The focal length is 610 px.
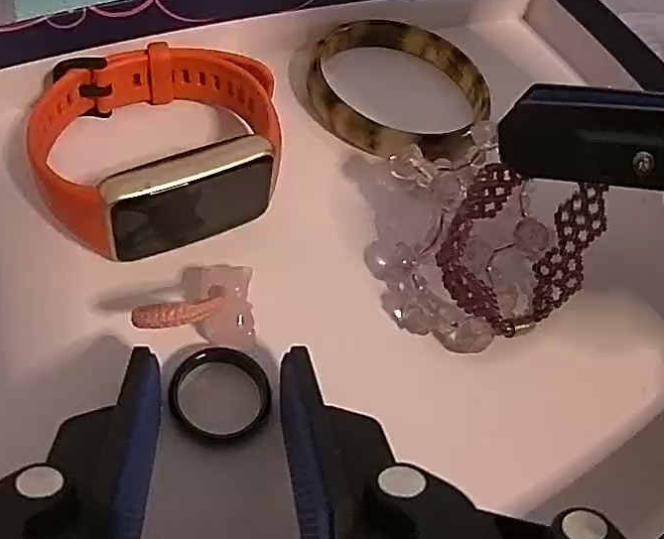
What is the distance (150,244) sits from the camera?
5.48 inches

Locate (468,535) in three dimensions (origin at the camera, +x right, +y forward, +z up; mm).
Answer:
(19, 73, -34)

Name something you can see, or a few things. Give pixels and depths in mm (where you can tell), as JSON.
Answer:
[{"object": "clear crystal bead bracelet", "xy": [411, 268]}, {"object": "pink charm ring", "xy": [198, 303]}, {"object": "tortoiseshell bangle", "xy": [395, 83]}, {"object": "orange smartwatch", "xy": [153, 168], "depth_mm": 128}, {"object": "black ring", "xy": [220, 397]}, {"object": "dark purple beaded bracelet", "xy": [518, 248]}]

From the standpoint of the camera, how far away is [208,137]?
6.61 inches

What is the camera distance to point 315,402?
0.343 ft

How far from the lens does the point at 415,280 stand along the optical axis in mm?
154

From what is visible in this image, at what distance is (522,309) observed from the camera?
154 mm

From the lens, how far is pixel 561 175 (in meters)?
0.14

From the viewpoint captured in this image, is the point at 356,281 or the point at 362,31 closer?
the point at 356,281

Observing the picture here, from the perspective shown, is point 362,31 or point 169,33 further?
point 362,31

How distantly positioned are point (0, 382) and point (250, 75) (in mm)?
103

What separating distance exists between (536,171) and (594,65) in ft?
0.38

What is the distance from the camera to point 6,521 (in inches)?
2.58

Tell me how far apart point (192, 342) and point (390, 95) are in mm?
107

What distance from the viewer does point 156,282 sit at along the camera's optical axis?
14.0 cm

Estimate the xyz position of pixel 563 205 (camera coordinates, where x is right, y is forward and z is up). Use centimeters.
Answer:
(6.1, 15.2, 1.5)

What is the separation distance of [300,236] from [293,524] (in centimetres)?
7.2

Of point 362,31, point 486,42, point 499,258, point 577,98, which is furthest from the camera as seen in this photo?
point 486,42
